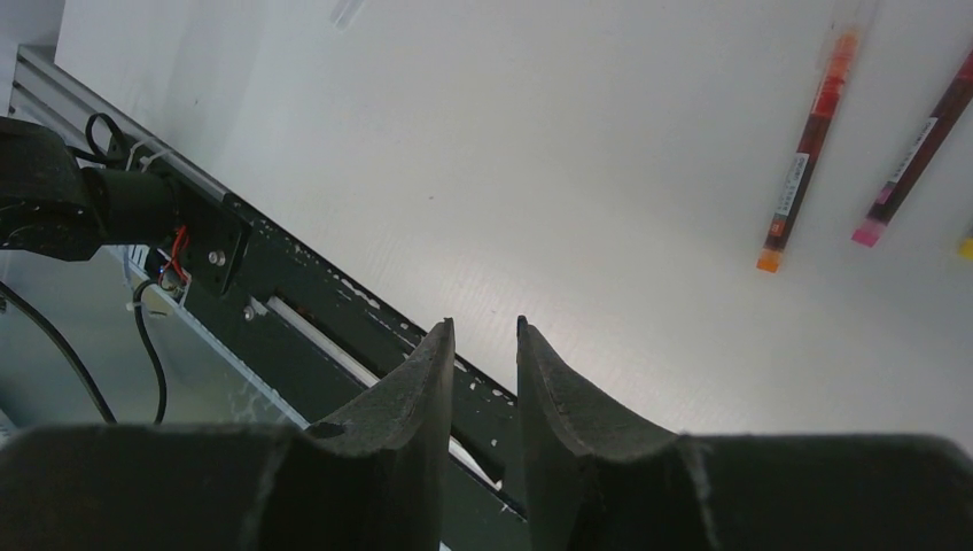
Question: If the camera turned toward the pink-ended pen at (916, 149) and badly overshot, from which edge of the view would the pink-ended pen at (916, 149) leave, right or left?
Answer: left

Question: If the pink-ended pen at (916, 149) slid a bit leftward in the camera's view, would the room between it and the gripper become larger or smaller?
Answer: smaller

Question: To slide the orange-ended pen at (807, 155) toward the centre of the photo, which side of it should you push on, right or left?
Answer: right

